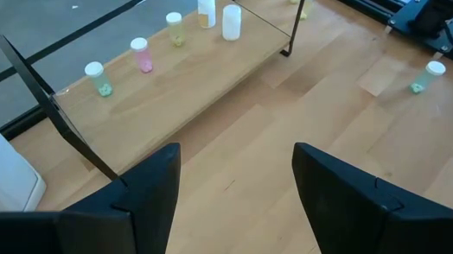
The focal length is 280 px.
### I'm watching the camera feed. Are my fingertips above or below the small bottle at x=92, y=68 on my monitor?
Below.

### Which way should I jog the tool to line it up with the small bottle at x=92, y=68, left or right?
Left.

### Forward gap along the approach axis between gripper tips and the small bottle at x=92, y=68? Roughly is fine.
330 millimetres.

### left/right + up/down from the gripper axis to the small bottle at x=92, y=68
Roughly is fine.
Left: 193 millimetres; down: 32 millimetres.

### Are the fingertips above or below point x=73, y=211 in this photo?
Above.

